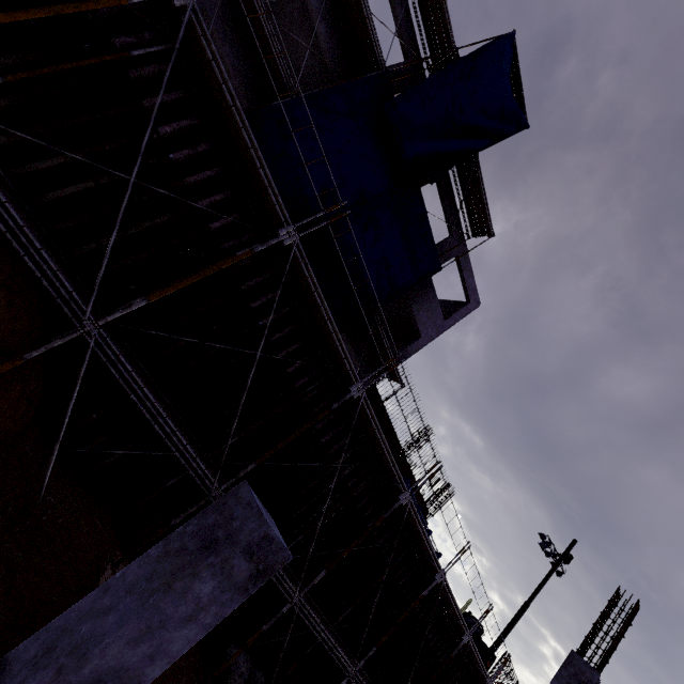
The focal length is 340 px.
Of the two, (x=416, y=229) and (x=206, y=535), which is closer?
(x=206, y=535)

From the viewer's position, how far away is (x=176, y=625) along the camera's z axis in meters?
2.71

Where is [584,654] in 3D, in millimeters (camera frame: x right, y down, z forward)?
(6072, 7841, 8578)

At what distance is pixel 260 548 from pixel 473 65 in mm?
18662

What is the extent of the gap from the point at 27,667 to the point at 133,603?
2.61 feet

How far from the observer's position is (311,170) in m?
11.9

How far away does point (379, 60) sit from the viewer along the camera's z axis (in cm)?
1272

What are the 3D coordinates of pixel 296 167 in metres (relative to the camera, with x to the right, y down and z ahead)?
(-1.55, -5.96, 11.66)

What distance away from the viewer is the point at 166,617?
104 inches

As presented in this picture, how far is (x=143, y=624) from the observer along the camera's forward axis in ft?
8.45

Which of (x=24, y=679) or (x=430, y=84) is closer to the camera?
(x=24, y=679)

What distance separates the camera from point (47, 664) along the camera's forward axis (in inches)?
97.3

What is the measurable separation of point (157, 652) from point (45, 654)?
79 centimetres

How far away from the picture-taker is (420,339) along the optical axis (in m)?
18.2

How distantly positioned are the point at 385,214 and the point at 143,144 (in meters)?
9.81

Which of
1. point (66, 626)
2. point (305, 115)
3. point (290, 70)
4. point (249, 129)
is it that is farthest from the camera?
point (290, 70)

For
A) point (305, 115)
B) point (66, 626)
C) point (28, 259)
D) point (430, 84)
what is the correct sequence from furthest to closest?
point (430, 84) > point (305, 115) > point (28, 259) > point (66, 626)

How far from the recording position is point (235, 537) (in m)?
2.84

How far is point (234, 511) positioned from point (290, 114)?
12177 mm

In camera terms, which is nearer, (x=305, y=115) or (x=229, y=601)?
(x=229, y=601)

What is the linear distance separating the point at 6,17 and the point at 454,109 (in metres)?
14.4

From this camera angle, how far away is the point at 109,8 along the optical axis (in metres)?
6.24

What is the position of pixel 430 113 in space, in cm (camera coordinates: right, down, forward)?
(350, -906, 1359)
